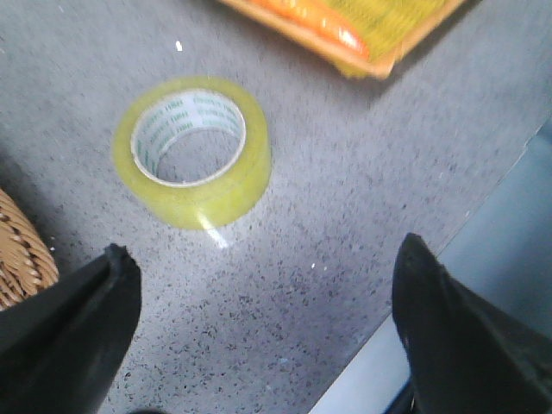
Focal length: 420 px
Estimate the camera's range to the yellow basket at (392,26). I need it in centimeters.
38.5 cm

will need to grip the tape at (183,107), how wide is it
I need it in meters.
0.117 m

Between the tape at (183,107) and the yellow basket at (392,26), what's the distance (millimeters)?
203 mm

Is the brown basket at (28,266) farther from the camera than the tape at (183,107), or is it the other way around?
the tape

